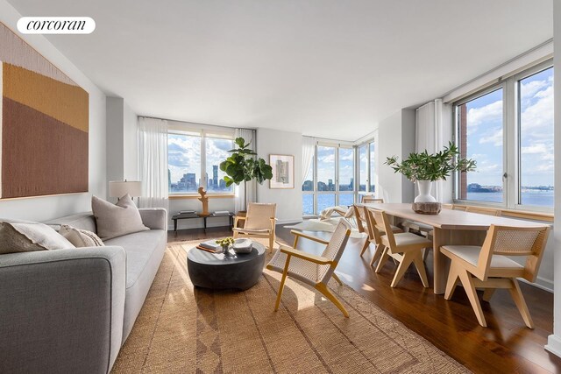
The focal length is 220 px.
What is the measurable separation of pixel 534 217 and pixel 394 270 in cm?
160

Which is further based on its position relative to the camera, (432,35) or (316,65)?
(316,65)

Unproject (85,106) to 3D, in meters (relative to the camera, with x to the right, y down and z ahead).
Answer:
(-2.62, -1.08, 2.93)

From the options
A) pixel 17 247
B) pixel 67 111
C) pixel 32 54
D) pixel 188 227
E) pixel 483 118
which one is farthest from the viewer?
pixel 188 227

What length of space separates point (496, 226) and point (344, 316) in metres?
1.29

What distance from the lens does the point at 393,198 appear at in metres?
4.69

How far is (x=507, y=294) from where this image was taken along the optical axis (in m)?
2.12

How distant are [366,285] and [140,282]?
2.12 metres

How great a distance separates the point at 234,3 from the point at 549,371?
10.8 ft

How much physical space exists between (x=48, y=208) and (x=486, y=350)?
3.99 m

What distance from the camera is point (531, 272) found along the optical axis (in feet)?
5.17

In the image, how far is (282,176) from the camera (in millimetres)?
6113

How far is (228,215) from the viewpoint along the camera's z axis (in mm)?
5254

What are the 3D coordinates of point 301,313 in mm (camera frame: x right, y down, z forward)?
(180, 1057, 1827)

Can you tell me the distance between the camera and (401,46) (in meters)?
2.38

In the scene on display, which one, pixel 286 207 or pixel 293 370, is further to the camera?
pixel 286 207

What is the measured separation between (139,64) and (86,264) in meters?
2.63

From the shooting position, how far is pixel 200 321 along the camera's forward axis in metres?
1.70

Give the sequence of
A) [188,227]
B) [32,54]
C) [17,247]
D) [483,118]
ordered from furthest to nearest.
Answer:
[188,227]
[483,118]
[32,54]
[17,247]

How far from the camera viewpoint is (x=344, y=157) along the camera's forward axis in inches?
290

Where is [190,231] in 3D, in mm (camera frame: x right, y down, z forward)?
(-2058, 1024, 5000)

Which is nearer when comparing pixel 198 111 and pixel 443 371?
pixel 443 371

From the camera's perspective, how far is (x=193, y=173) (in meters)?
5.49
